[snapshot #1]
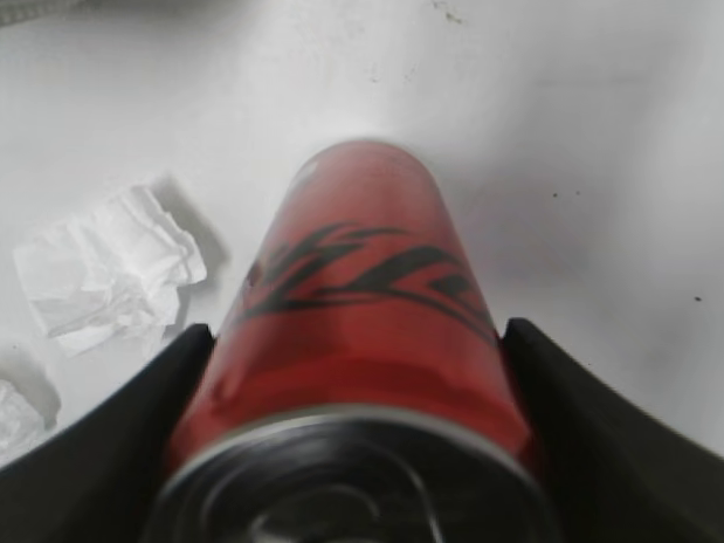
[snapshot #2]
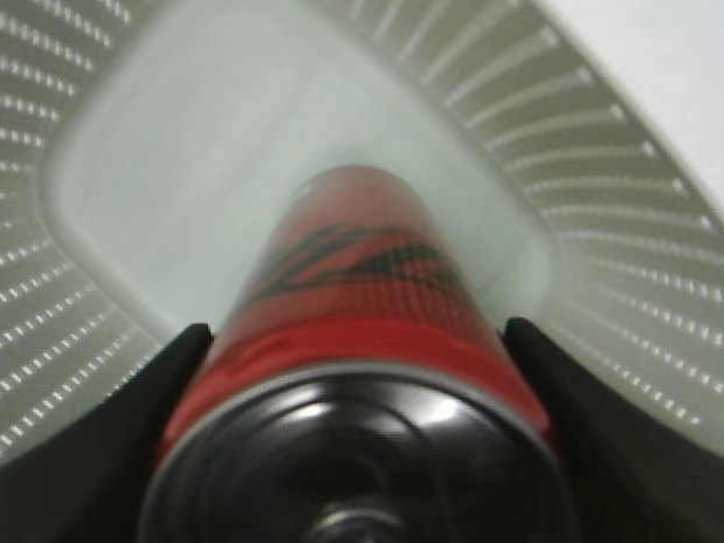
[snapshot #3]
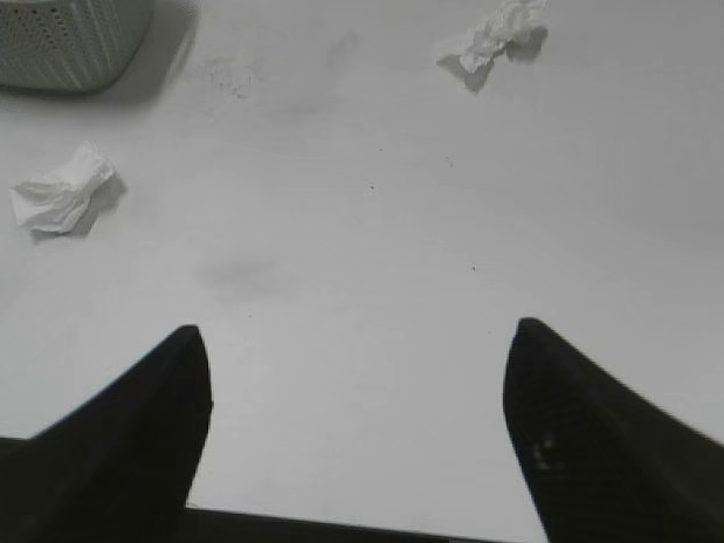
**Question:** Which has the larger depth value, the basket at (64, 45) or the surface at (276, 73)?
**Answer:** surface at (276, 73)

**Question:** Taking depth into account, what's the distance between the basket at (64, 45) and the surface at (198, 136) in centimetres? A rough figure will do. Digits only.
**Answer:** 10

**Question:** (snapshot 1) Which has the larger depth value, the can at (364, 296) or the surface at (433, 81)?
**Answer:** surface at (433, 81)

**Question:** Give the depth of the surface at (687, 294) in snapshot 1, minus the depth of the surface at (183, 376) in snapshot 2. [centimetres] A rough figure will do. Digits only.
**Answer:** 11

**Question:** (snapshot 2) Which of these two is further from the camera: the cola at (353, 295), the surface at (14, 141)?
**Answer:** surface at (14, 141)

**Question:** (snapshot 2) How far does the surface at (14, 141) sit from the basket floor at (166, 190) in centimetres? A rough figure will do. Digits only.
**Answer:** 5

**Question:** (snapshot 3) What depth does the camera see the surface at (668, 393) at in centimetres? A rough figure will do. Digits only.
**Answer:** 31

